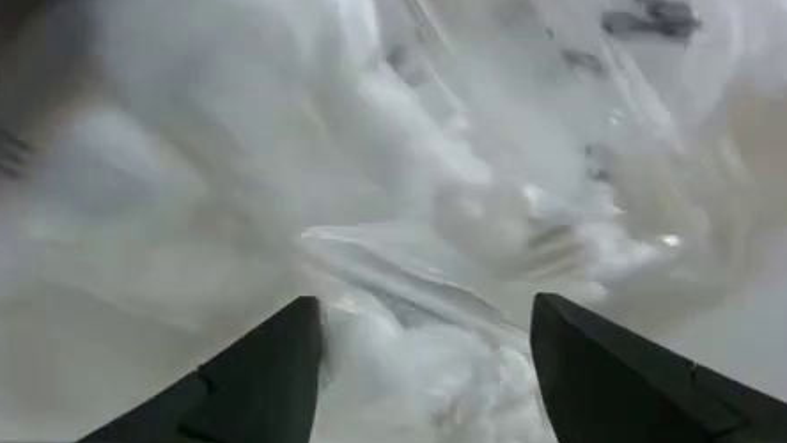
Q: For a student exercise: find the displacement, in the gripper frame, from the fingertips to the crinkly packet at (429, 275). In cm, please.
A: left 0.0 cm, up 0.0 cm, forward 2.2 cm
